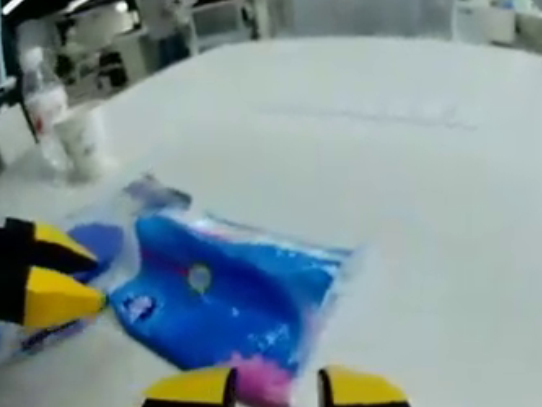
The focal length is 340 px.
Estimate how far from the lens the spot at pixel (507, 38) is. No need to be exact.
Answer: Approximately 141 inches
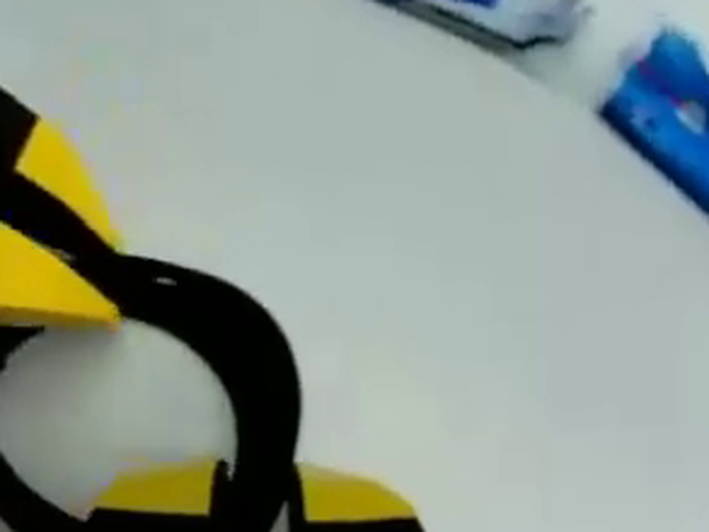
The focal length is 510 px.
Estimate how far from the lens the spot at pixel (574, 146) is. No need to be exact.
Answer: Approximately 9 inches
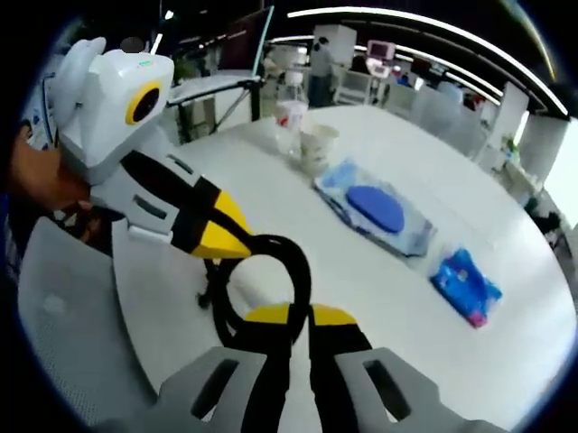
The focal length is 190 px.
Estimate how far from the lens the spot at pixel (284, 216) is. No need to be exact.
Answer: Approximately 11 inches
